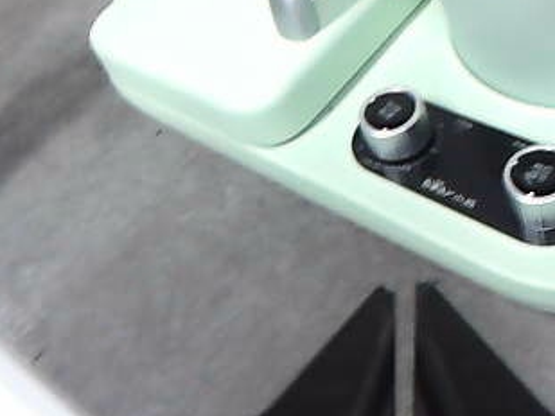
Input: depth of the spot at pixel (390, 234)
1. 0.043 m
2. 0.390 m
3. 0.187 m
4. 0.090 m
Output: 2
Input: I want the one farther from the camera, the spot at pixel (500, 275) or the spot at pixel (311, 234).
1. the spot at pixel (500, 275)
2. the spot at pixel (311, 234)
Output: 2
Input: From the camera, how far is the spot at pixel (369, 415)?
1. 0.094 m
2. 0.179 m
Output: 1
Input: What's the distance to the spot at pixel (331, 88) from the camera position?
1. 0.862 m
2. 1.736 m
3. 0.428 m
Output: 3
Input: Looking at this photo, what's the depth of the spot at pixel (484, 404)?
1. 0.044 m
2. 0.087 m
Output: 2
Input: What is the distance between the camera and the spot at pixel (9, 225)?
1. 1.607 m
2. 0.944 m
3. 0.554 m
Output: 3
